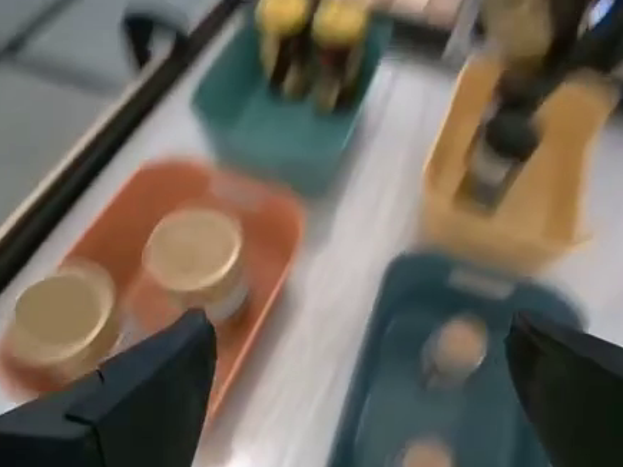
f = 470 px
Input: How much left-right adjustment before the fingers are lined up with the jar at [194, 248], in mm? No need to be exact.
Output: left by 88 mm
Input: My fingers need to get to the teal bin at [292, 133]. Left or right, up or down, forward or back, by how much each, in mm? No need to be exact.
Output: left by 39 mm; up by 5 mm; forward by 414 mm
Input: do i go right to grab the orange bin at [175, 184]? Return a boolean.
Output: false
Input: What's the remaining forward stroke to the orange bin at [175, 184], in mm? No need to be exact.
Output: about 281 mm
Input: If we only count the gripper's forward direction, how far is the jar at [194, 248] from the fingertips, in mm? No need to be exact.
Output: about 177 mm
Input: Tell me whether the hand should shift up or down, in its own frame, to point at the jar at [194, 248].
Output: down
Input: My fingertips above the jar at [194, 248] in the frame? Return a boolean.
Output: false
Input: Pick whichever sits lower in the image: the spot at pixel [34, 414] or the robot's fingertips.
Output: the spot at pixel [34, 414]
